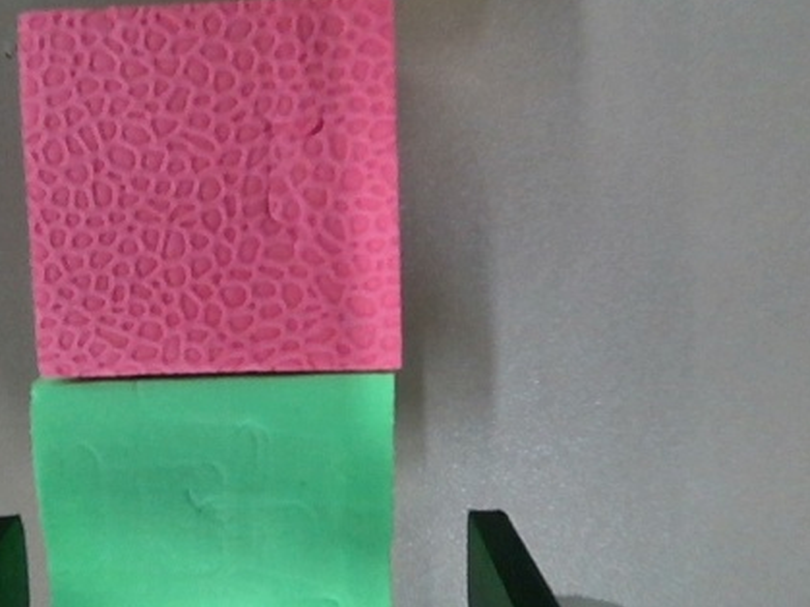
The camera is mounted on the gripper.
Is the pink block @ (211, 173) closer to the image's left edge than to its right edge? Format: JSON -> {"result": "yes"}
A vertical line starts at the photo's centre and slides sideways. To reach a side edge without ever crossing the pink block @ (211, 173), which way should it slide, left or right? Format: JSON -> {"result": "right"}
Suppose someone pokes the green block @ (217, 507) so it slides left in the picture; does it go away from the centre or toward the centre of the frame? Format: JSON -> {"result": "away from the centre"}
